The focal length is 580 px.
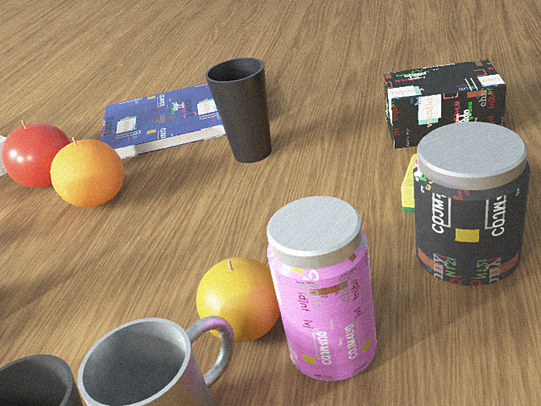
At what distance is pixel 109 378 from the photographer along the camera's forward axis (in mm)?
397

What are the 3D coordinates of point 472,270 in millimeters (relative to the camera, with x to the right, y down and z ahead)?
(163, 54, 460)

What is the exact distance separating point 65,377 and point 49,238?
11.29 inches

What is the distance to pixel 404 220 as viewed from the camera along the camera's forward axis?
56.2 cm

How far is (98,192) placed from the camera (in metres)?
0.645

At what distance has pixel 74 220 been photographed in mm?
664

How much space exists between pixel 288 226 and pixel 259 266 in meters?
0.089

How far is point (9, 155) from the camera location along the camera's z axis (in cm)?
69.2

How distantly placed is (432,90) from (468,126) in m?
0.181

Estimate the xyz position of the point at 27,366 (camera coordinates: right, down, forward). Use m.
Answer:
(-0.163, 0.109, 0.393)

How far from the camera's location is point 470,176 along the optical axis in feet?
1.358

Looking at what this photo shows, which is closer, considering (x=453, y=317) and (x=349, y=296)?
(x=349, y=296)

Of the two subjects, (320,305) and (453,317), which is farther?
(453,317)

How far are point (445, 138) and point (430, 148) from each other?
1.8 centimetres

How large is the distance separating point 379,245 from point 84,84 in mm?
677

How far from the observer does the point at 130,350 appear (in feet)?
1.323

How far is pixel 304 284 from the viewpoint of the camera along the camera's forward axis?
36.6 cm

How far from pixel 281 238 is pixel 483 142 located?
0.189 metres

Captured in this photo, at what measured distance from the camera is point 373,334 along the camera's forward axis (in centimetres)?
42.2

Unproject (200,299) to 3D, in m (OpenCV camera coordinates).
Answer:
(-0.054, 0.075, 0.450)
